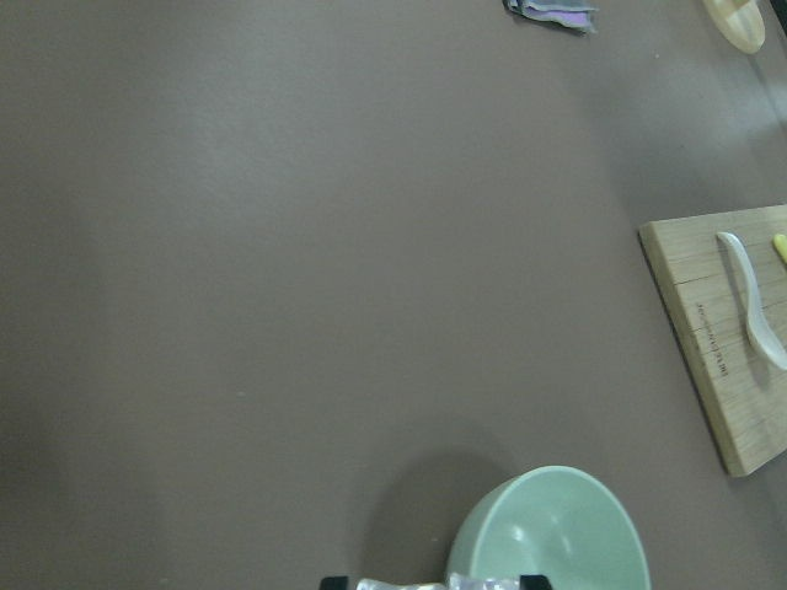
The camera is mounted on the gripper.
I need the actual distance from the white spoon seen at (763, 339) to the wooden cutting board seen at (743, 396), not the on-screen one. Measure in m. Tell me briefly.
Roughly 0.07 m.
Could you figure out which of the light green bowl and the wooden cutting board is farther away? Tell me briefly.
Probably the wooden cutting board.
